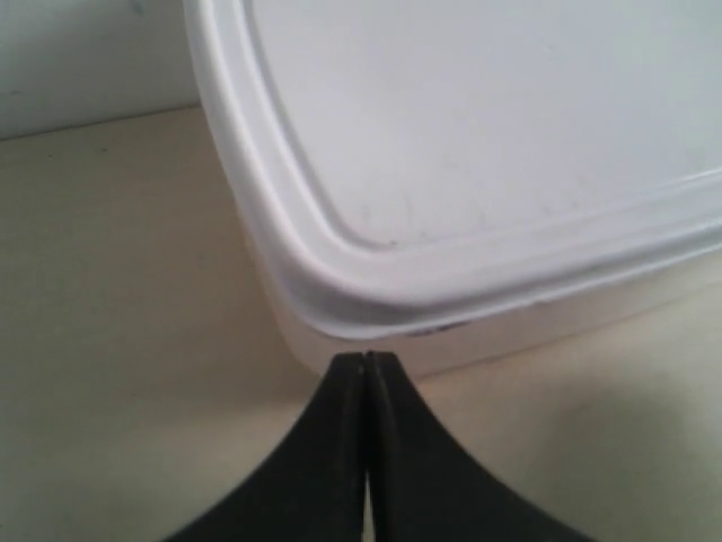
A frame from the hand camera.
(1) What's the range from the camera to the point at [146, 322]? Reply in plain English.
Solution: Roughly 17 centimeters.
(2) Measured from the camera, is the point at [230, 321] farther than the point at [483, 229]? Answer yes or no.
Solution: yes
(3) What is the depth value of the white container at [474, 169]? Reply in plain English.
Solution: Its depth is about 13 centimeters.
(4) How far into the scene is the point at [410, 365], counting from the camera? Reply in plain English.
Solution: Its depth is about 16 centimeters.
